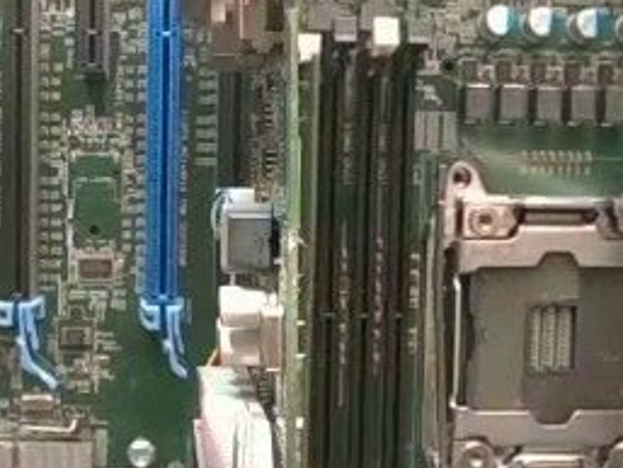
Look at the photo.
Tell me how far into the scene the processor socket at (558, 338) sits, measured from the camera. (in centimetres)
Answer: 29 cm
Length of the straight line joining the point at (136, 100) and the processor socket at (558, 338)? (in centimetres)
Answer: 14 cm
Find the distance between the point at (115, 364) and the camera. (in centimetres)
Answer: 27 cm
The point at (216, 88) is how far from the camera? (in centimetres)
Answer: 27 cm
